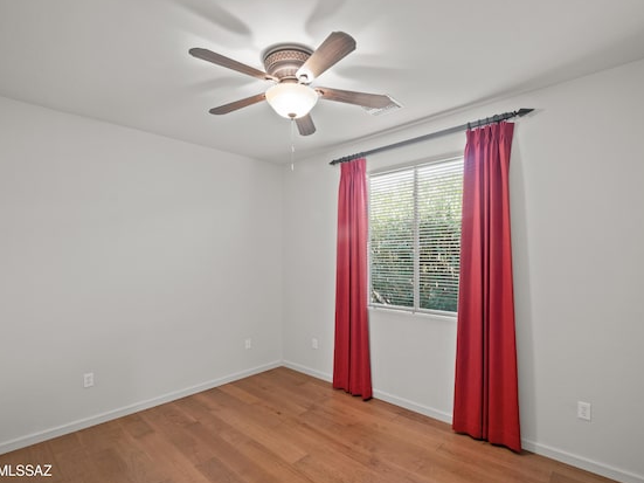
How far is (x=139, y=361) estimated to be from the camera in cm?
311

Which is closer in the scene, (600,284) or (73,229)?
(600,284)

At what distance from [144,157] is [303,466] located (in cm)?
302

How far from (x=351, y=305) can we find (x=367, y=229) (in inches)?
32.5

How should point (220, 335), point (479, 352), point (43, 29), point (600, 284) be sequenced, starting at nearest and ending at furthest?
point (43, 29), point (600, 284), point (479, 352), point (220, 335)

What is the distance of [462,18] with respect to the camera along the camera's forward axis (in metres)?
1.67

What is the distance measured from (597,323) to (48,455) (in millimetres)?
3948

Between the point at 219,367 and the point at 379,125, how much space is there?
10.2ft

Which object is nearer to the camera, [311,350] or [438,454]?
[438,454]

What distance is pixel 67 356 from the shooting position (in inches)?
106

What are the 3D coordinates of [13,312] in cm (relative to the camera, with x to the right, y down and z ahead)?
(-233, 54, 247)

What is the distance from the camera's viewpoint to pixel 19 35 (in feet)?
5.84

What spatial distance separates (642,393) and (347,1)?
281cm

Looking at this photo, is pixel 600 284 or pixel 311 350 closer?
pixel 600 284

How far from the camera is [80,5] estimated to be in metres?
1.58

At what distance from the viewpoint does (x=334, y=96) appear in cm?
195

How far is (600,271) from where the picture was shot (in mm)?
2152

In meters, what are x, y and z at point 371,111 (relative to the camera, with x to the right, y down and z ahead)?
(0.41, -1.08, 2.74)

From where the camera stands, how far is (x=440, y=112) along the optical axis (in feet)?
9.25

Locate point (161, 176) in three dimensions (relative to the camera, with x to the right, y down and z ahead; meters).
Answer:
(-1.62, -0.66, 3.32)

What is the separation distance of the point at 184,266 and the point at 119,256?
2.02 feet

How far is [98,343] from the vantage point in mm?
2868

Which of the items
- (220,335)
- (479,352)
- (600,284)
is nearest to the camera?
(600,284)
